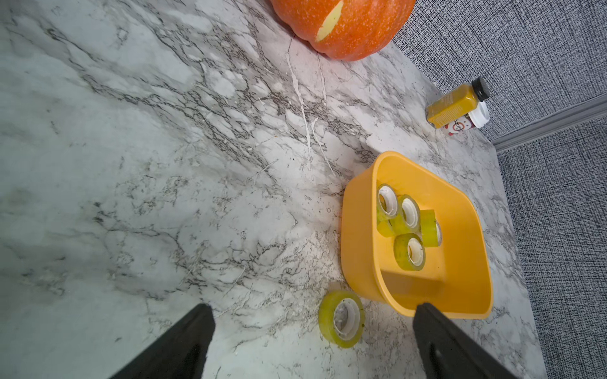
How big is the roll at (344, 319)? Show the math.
Actual size ~ 4.8 cm
Edge pixels: (318, 314), (364, 323)
Apparent size = sqrt((364 - 318)**2 + (323 - 314)**2) = 47 px
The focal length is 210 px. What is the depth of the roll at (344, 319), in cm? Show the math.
Depth = focal length * actual size / apparent size = 210 * 4.8 / 47 = 21.4 cm
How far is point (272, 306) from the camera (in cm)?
18.7
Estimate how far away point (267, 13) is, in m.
0.272
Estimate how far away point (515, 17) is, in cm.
42.8
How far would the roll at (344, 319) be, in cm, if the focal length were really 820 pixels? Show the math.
Depth = focal length * actual size / apparent size = 820 * 4.8 / 47 = 83.7 cm
